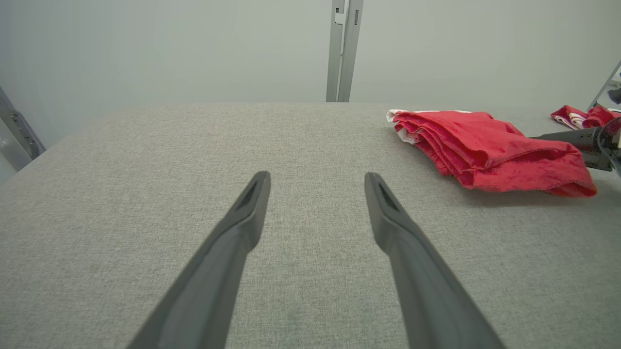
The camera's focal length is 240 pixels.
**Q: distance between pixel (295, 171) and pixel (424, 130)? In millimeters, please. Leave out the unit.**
154

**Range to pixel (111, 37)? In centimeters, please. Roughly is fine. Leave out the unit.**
61

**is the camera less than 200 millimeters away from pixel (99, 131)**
no

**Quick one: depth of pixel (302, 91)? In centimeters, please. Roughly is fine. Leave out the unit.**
75

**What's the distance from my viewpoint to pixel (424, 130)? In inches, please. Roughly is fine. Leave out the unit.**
10

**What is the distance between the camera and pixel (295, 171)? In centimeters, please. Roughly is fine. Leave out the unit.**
27

